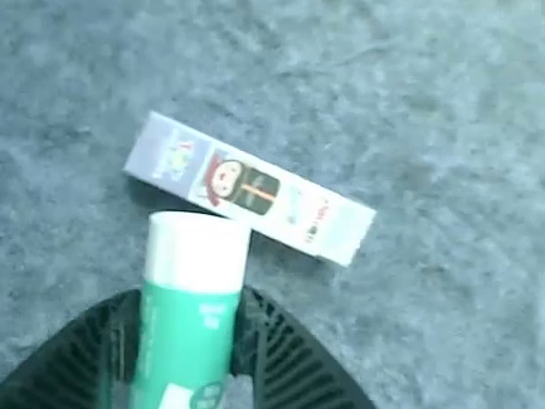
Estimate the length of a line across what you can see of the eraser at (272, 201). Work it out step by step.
True size ~ 5.9 cm
Edge pixels: (136, 140), (361, 241)
Size in the image = sqrt((361 - 136)**2 + (241 - 140)**2) = 247 px
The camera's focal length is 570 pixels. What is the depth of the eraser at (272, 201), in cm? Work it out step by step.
Depth = focal length * true size / size in the image = 570 * 5.9 / 247 = 13.6 cm
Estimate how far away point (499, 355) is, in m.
0.152
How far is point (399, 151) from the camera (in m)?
0.149
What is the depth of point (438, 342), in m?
0.153
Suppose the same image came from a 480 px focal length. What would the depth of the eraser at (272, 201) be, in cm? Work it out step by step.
Depth = focal length * true size / size in the image = 480 * 5.9 / 247 = 11.5 cm
